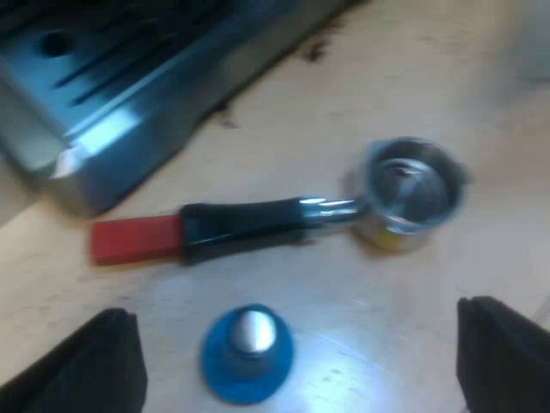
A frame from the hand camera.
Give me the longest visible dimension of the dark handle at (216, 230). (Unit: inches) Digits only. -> 3
